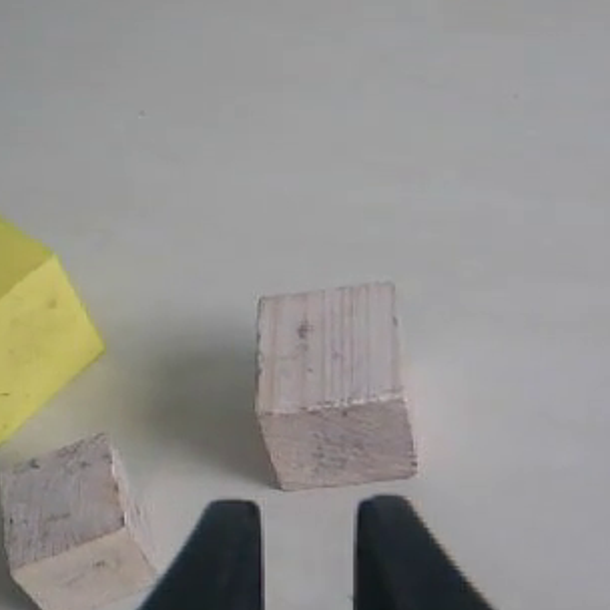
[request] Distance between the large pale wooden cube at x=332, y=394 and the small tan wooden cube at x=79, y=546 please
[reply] About 3.7 in.
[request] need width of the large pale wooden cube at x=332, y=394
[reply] About 1.9 in.
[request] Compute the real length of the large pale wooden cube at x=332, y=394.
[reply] About 2.7 in.
